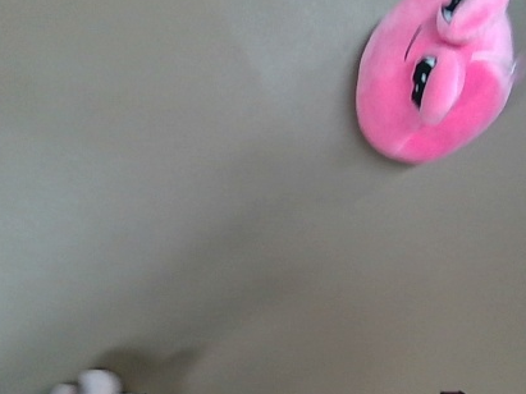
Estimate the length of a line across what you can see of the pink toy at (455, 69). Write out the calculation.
Real span ≈ 15.2 cm
Edge pixels: (360, 69), (513, 69)
Span in the image = 513 - 360 = 153 px
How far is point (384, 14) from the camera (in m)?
0.565
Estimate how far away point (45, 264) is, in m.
0.615
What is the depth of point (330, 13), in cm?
56.2
